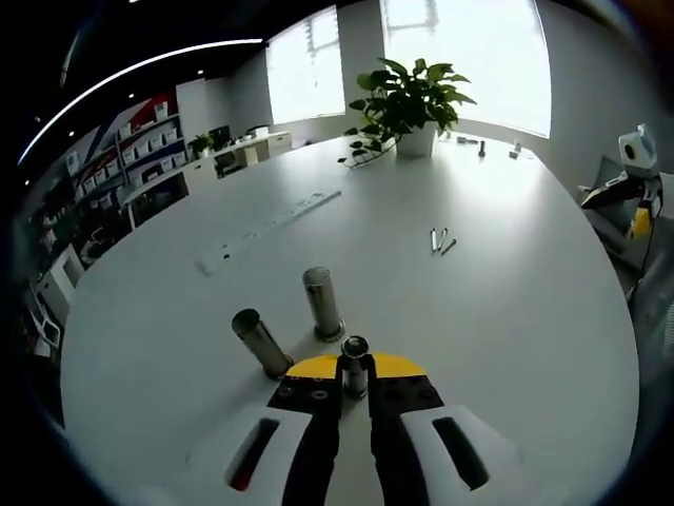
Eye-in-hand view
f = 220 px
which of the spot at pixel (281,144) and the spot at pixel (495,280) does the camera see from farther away It's the spot at pixel (281,144).
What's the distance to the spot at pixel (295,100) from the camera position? Maybe 2.86 m.
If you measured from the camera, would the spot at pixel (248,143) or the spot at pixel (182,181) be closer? The spot at pixel (182,181), I think.
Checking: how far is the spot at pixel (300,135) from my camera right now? It's roughly 3.17 m from the lens.
